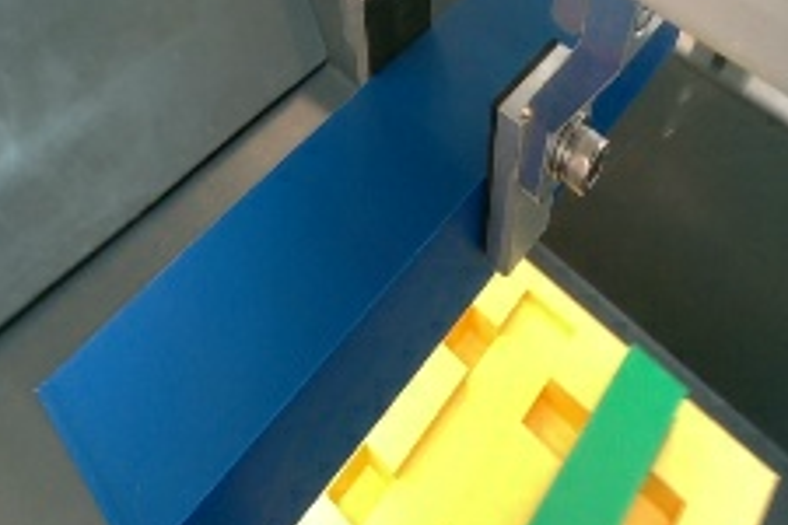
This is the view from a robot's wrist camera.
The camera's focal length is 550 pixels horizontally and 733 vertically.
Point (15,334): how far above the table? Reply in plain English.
Its height is 0 millimeters.
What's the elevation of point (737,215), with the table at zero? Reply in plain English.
It's 109 millimeters up.
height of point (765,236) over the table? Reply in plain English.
It's 109 millimeters up.
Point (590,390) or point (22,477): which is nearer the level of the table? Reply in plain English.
It's point (22,477).
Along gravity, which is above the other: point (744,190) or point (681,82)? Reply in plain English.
It's point (681,82).
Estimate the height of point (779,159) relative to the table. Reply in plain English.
Its height is 144 millimeters.
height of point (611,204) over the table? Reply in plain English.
It's 67 millimeters up.
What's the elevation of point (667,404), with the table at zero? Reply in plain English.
Its height is 81 millimeters.
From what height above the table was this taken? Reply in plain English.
The camera is at 360 millimeters.
